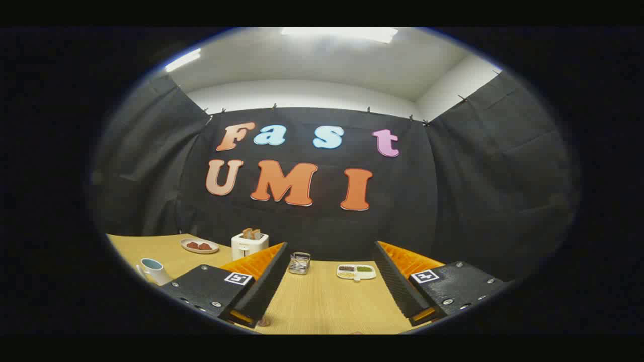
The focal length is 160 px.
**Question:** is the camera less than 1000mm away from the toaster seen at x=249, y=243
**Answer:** yes

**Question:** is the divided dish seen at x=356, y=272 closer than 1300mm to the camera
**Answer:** yes

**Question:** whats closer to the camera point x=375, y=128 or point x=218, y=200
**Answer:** Point x=218, y=200 is nearer.

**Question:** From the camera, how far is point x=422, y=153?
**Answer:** 956mm, roughly.

